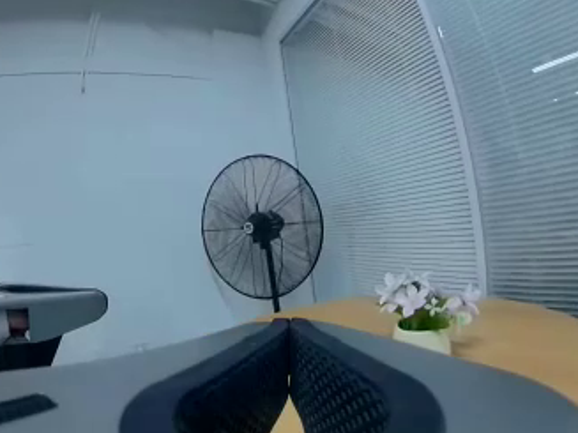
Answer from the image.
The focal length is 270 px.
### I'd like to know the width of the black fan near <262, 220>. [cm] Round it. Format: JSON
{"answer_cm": 71}

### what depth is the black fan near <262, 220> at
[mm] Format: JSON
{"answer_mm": 1427}

